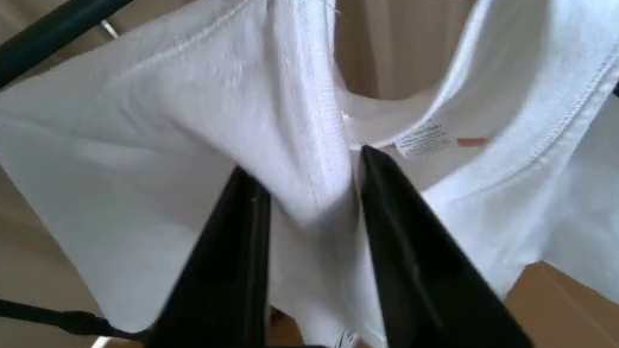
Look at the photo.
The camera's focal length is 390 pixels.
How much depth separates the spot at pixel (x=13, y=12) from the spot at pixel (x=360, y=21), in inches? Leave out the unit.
11.0
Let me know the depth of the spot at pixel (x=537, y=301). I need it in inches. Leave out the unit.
45.5
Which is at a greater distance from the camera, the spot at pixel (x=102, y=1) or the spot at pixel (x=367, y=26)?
spot at pixel (x=367, y=26)
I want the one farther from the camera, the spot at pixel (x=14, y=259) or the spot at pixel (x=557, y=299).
spot at pixel (x=557, y=299)
